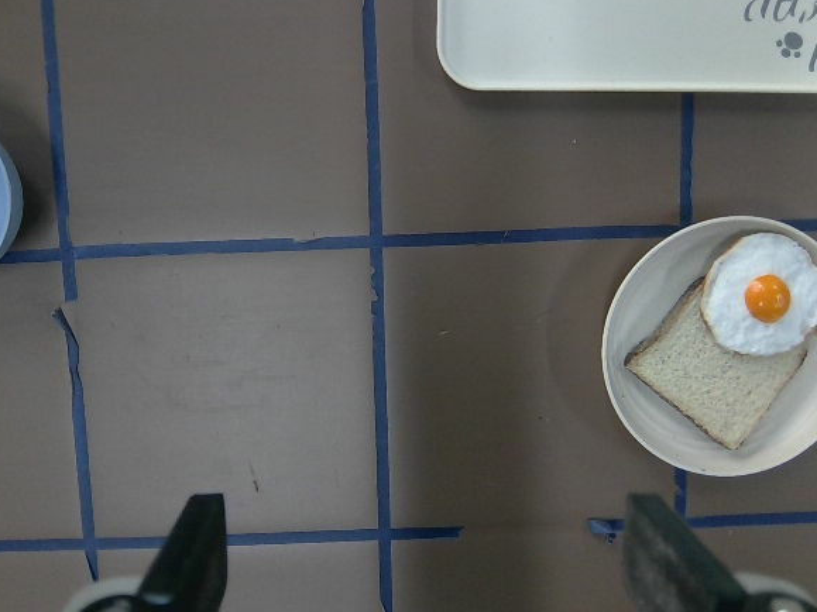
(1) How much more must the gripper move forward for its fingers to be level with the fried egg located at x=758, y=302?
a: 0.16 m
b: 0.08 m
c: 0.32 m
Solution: c
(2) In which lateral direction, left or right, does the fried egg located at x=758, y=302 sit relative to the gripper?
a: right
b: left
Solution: a
